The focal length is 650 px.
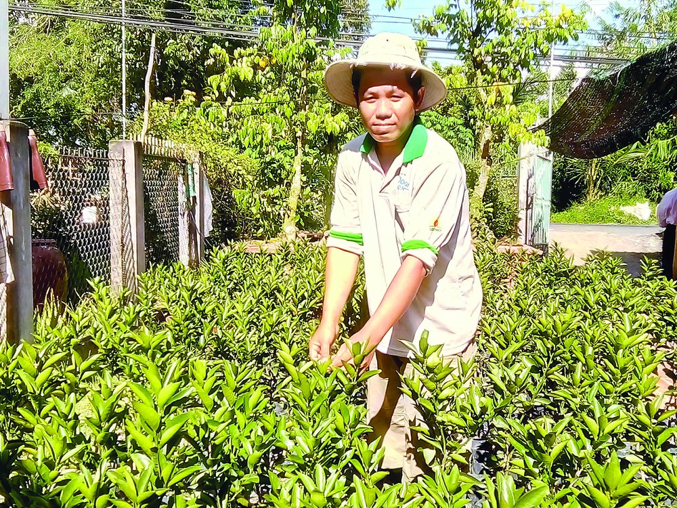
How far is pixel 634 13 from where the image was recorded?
20.5 meters

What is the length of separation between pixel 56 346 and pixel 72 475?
116 centimetres

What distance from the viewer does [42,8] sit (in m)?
17.7

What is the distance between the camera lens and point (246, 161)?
37.1 feet

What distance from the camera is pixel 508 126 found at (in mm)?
9484

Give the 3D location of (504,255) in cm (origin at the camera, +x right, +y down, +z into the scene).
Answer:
(150, 1, 584)

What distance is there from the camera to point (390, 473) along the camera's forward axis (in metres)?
2.79

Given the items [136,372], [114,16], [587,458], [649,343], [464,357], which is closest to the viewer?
[587,458]

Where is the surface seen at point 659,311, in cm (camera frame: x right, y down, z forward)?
(175, 31, 354)

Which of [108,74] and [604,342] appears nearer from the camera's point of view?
[604,342]

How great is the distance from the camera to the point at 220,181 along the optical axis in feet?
37.0

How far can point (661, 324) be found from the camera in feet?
10.8

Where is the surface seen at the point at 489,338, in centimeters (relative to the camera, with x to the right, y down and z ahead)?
(68, 38, 290)

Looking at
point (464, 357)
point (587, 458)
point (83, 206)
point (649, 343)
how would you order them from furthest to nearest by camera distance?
point (83, 206)
point (649, 343)
point (464, 357)
point (587, 458)

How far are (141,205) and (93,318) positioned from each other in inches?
112

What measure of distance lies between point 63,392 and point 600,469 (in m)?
1.49

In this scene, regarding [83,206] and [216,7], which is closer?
[83,206]

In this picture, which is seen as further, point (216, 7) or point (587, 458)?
point (216, 7)

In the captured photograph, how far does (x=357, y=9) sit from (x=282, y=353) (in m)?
21.4

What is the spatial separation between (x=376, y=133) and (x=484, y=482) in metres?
1.21

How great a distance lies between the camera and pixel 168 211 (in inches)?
281

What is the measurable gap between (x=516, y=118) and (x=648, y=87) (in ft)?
6.81

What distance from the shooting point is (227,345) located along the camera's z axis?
2623mm
